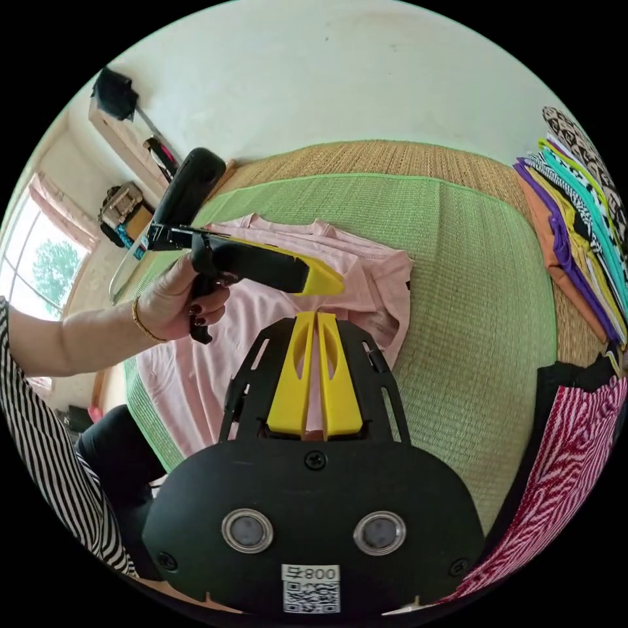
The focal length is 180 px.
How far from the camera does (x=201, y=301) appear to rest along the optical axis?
153mm

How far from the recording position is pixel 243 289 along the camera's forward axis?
11.08 inches

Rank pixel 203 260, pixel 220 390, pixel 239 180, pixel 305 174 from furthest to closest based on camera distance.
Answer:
pixel 239 180
pixel 305 174
pixel 220 390
pixel 203 260

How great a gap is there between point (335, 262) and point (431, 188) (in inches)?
9.89

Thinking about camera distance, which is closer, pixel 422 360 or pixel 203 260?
pixel 203 260

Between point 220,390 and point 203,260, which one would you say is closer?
point 203,260

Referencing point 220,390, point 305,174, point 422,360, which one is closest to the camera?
point 422,360

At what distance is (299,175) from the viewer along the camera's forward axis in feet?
1.36

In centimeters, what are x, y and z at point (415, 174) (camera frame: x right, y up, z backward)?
(21.2, 30.8, -28.1)

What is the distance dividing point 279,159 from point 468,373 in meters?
0.81

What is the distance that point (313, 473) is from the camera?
1.63 inches

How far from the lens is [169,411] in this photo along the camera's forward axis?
22.5cm

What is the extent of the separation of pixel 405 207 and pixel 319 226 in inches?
5.88

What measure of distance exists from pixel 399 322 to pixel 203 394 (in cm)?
27.2

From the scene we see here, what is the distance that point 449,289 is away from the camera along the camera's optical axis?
0.599ft

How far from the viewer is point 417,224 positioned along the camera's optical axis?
0.23 meters

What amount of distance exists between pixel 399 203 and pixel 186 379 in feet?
1.51

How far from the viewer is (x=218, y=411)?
0.674ft

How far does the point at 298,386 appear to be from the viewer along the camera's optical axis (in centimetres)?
7.2

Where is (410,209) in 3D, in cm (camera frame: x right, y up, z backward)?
(15.5, 18.0, -24.5)

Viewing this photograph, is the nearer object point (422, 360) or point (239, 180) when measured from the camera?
point (422, 360)

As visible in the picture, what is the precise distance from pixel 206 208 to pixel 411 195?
2.340ft

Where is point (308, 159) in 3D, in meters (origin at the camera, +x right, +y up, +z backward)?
(-0.024, 0.503, -0.446)
